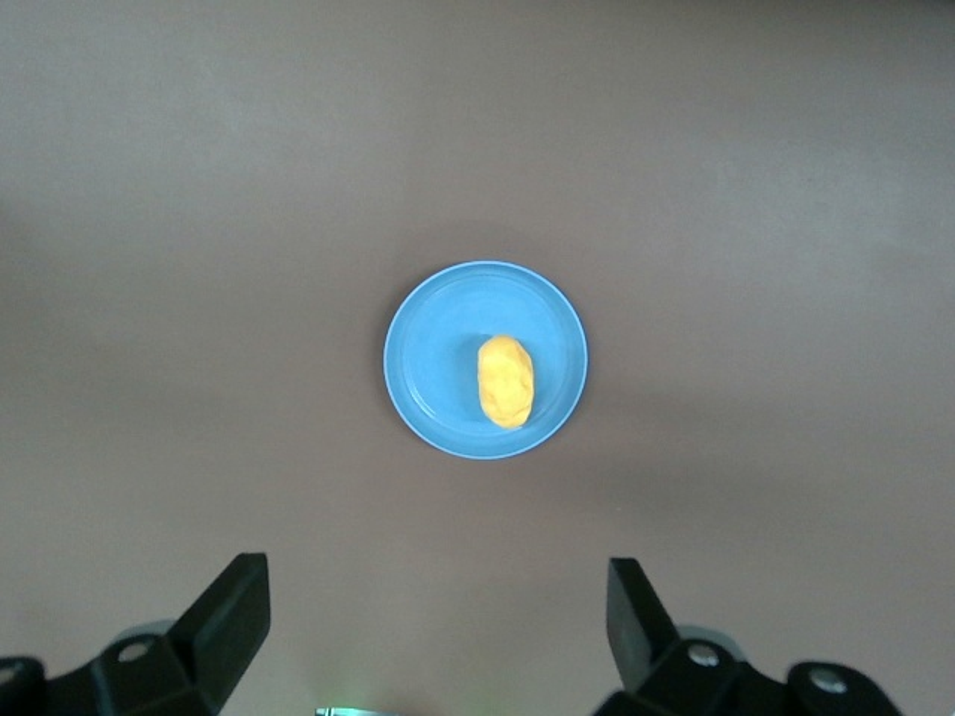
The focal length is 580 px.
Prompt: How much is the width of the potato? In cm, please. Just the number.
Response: 5.1

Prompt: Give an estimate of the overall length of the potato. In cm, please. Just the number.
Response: 8.9

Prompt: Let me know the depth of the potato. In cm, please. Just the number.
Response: 52.9

